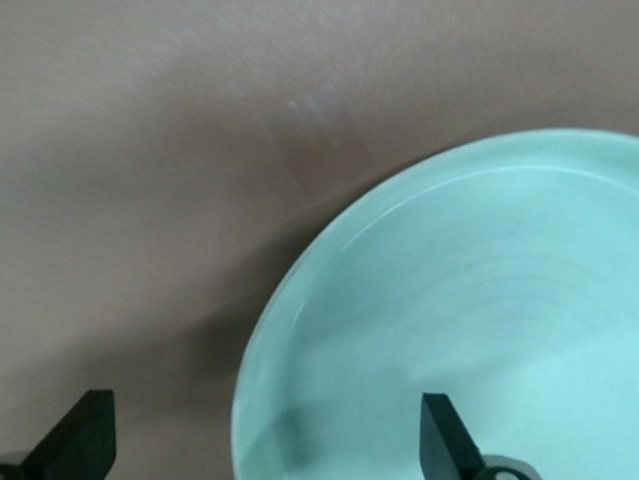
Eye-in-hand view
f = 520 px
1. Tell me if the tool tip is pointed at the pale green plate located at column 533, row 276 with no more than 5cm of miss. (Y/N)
N.
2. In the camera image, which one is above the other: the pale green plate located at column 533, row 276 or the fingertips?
The pale green plate located at column 533, row 276.
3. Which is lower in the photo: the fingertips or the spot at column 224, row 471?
The spot at column 224, row 471.
